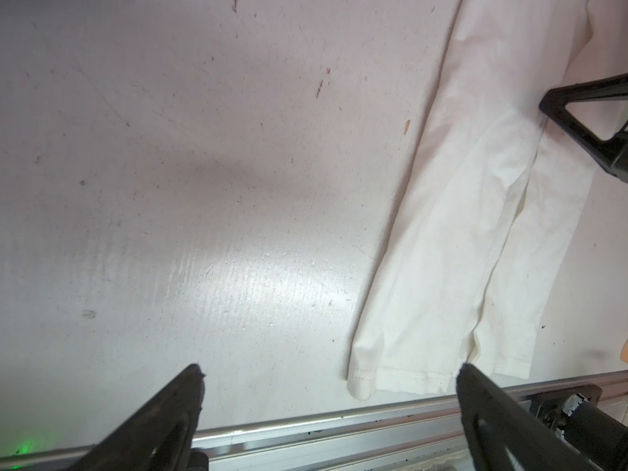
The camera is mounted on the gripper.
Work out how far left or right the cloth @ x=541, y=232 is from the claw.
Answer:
23 cm to the right.
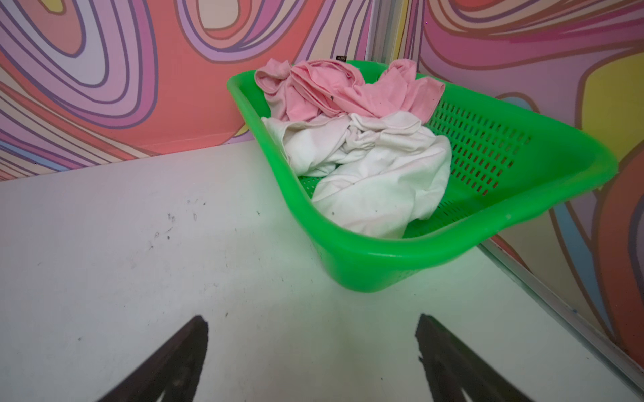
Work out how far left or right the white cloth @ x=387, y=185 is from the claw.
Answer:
8 cm to the right.
